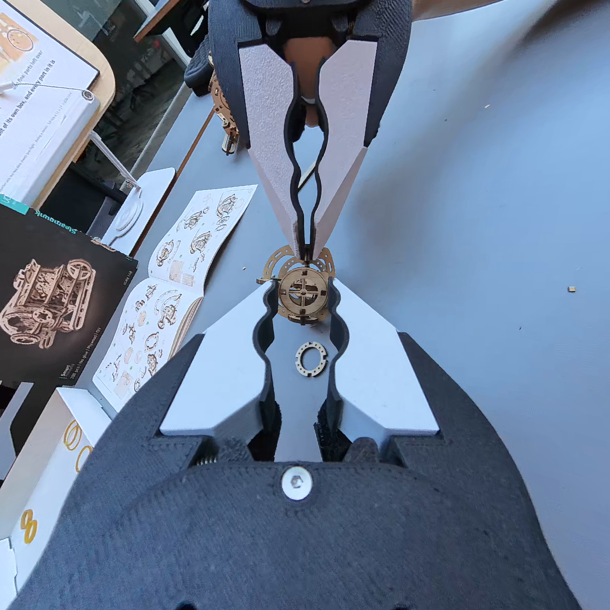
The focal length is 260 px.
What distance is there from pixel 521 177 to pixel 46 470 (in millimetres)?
561

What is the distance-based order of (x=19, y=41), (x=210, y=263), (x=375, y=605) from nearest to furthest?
1. (x=375, y=605)
2. (x=210, y=263)
3. (x=19, y=41)

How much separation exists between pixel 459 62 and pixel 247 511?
0.336m

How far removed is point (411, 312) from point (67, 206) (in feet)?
4.557

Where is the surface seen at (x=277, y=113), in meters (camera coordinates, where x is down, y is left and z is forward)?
(-0.094, 0.013, 0.126)

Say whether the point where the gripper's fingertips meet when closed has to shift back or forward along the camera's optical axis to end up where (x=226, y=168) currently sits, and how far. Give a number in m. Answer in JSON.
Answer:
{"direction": "forward", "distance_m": 0.219}

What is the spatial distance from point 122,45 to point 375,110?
5134 mm

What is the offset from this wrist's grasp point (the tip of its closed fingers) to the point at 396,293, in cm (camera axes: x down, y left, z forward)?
(0.6, -6.3, 2.3)

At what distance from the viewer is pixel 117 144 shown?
4267 mm

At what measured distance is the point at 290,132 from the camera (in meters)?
0.136

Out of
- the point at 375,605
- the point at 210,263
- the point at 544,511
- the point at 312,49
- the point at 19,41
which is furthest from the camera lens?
the point at 19,41

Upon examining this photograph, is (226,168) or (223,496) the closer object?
(223,496)

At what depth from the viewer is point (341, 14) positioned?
113mm

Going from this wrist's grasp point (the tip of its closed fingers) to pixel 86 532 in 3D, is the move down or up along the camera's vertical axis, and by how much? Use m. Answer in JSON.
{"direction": "down", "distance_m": 0.056}

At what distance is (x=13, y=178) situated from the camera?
0.319m

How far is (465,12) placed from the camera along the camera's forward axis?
240mm

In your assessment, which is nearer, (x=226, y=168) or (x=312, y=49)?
(x=312, y=49)

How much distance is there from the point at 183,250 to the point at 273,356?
206mm

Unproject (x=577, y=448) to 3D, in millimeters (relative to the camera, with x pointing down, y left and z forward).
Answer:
(62, -117, 110)

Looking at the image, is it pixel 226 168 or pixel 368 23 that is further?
pixel 226 168

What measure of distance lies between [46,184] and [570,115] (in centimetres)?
53.8

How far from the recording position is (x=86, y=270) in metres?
0.347

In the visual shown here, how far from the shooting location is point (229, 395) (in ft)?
0.237

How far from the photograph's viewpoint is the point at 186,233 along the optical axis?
0.344 m

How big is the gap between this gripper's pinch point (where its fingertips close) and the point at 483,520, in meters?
0.123

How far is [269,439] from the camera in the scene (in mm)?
182

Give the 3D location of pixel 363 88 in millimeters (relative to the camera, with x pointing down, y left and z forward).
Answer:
(-102, -28, 120)
